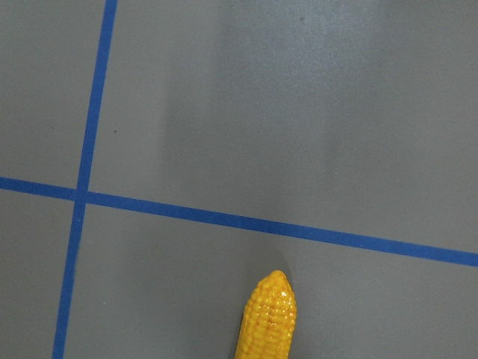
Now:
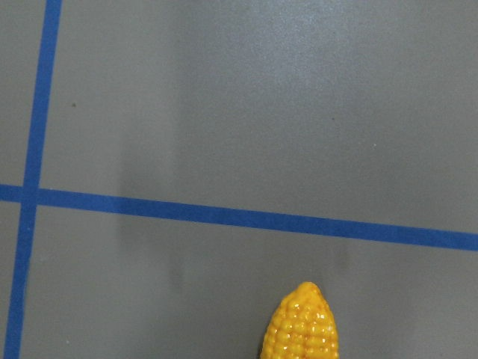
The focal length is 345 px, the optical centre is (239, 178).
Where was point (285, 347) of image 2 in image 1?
[257, 314]
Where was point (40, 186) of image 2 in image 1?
[89, 189]
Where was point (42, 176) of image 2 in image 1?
[90, 182]
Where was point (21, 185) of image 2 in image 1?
[75, 188]
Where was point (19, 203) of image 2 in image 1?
[73, 201]
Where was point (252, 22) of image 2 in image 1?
[249, 75]
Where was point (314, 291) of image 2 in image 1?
[281, 277]
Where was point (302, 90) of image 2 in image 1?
[284, 129]
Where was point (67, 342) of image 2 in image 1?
[104, 303]
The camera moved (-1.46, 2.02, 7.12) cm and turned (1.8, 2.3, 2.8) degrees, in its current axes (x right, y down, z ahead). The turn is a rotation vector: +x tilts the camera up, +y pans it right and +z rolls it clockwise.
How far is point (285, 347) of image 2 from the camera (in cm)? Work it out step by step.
Same point in image 1: (257, 314)
Lens distortion: small
With the camera's turn undone = (257, 314) rotated by (-1.8, -2.3, -2.8) degrees = (250, 326)
Parallax in x = 250 - 285 = -35 px
Pixels from centre = 250 - 239 = 11 px
Depth = (focal length × move right - pixels from centre × move ahead) / parallax = (345 × (-1.46) - 11 × 7.12) / (-35) = (-503.7 - 78.32) / (-35) = -582.02 / (-35) = 16.6 cm
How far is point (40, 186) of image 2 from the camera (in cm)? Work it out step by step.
Same point in image 1: (89, 189)
Lens distortion: small
With the camera's turn undone = (89, 189) rotated by (-1.8, -2.3, -2.8) degrees = (73, 208)
Parallax in x = 73 - 40 = 33 px
Pixels from centre = 73 - 239 = -166 px
Depth = (focal length × move right - pixels from centre × move ahead) / parallax = (345 × (-1.46) - (-166) × 7.12) / 33 = (-503.7 - (-1181.92)) / 33 = 678.22 / 33 = 20.6 cm
